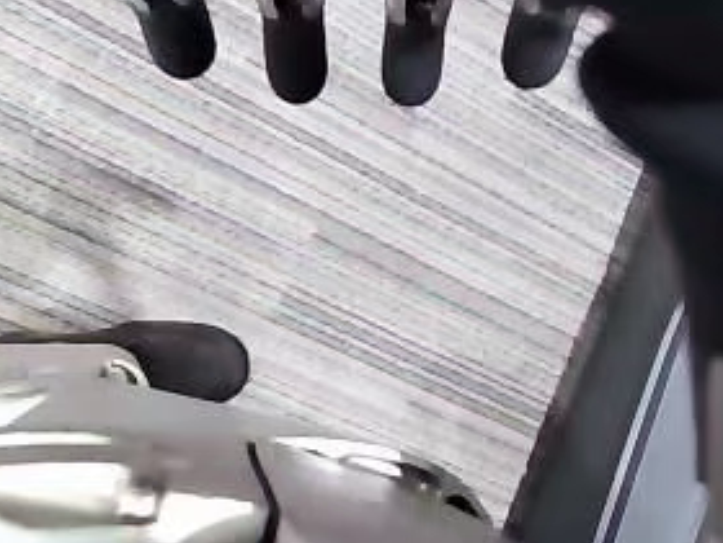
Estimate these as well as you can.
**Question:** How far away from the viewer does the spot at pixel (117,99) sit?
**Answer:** Looks like 58.3 cm.

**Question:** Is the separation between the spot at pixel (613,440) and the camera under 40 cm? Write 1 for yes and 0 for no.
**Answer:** 0

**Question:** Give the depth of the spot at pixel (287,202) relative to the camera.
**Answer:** Maybe 62.1 cm.

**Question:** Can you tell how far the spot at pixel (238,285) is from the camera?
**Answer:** I'd say 60.7 cm.

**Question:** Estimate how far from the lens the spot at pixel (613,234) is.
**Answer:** Roughly 71.2 cm from the viewpoint.

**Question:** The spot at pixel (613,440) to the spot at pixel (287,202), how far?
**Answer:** Somewhere around 30.7 cm.

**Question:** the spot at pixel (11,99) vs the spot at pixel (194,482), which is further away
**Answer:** The spot at pixel (11,99) is farther.

